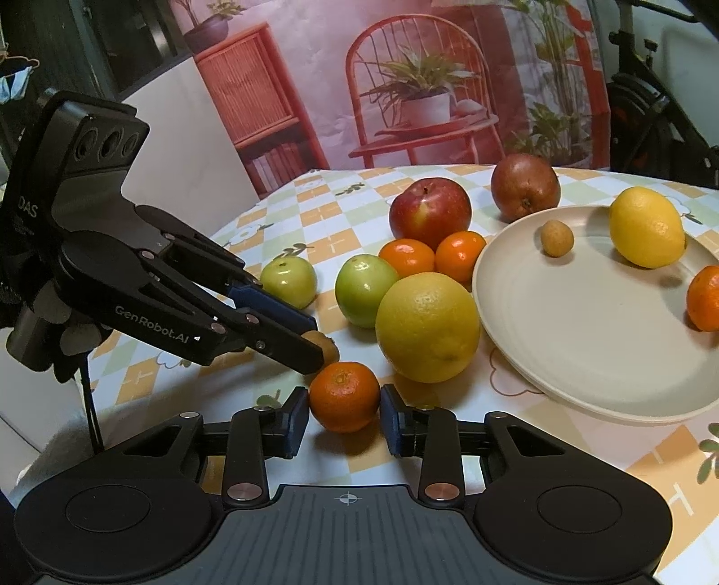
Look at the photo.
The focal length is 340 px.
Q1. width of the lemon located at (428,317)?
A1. 52 mm

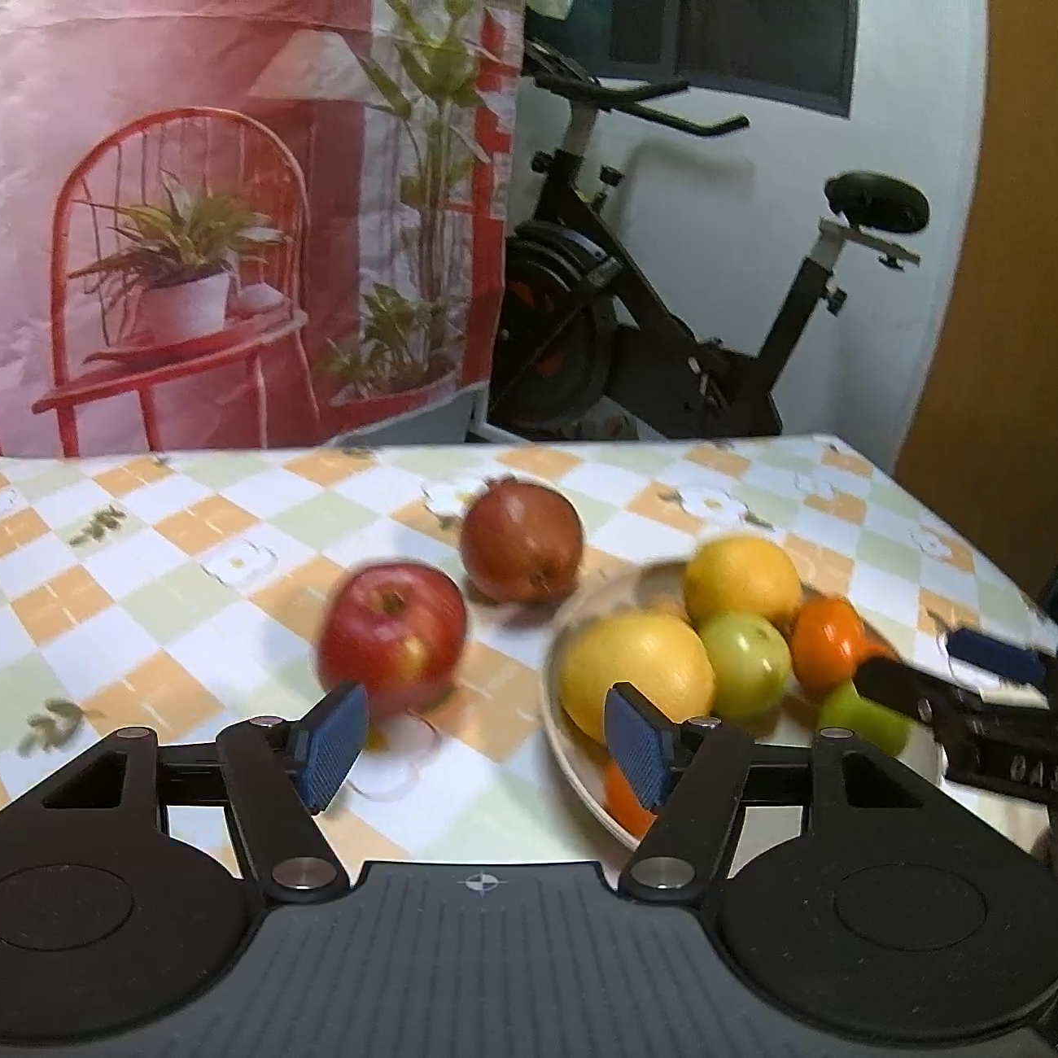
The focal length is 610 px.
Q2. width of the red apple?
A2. 54 mm

